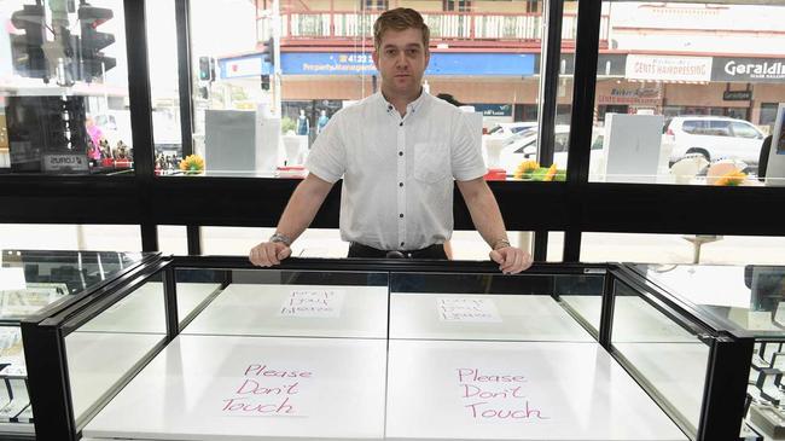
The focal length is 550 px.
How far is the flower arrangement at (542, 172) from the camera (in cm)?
262.9
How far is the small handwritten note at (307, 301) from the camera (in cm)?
137.4
